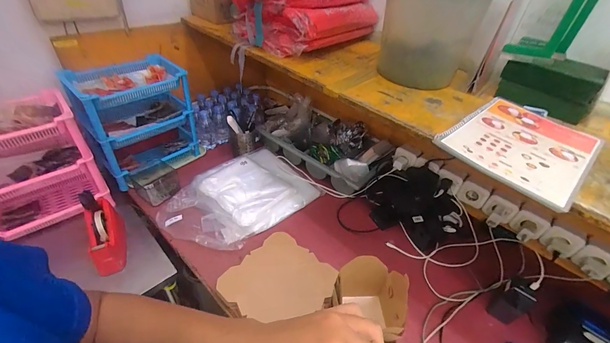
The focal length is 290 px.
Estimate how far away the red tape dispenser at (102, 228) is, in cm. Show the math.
Opposite edges: (87, 189), (103, 276)
Actual span: about 24.3 cm
Span in pixels = sqrt((103 - 87)^2 + (276 - 189)^2) = 88 px
Distance from the camera = focal length * actual span / span in pixels = 290 * 24.3 / 88 = 80.1 cm
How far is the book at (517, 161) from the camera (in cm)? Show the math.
Opposite edges: (436, 134), (571, 205)
Actual span: about 31.3 cm
Span in pixels = sqrt((571 - 436)^2 + (205 - 134)^2) = 153 px
Distance from the camera = focal length * actual span / span in pixels = 290 * 31.3 / 153 = 59.3 cm
